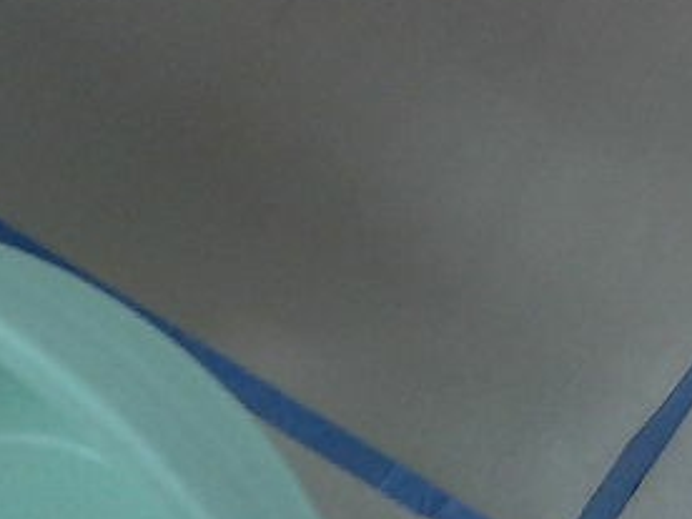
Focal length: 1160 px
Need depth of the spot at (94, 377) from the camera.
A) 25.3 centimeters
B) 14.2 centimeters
B

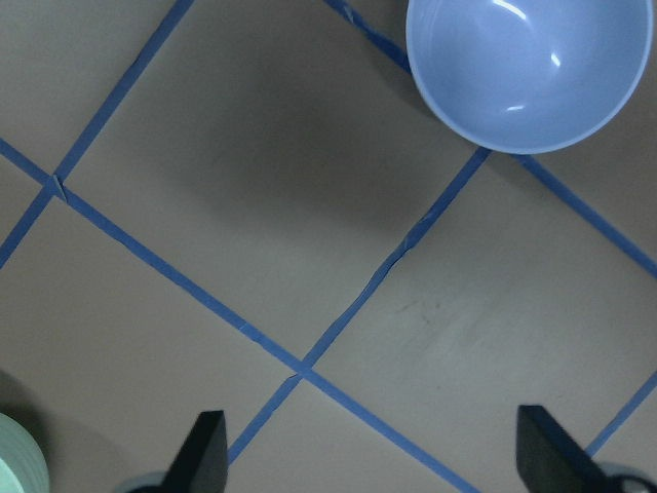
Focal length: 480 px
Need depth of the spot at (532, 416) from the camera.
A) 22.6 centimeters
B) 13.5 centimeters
B

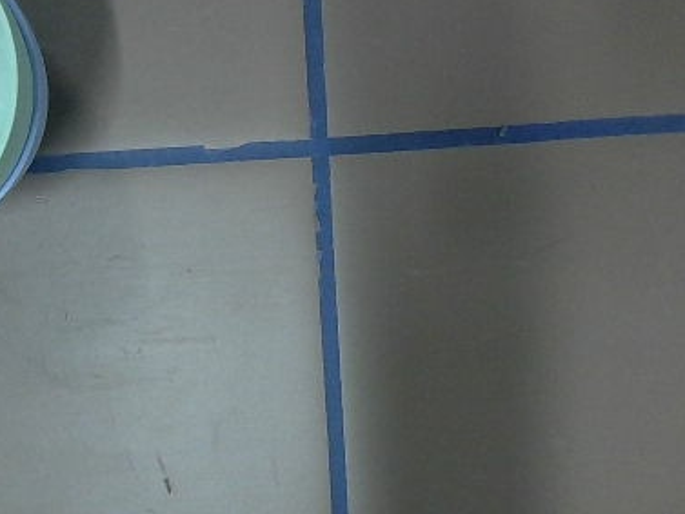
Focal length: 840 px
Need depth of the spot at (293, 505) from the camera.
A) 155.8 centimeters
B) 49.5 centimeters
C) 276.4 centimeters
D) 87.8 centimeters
B

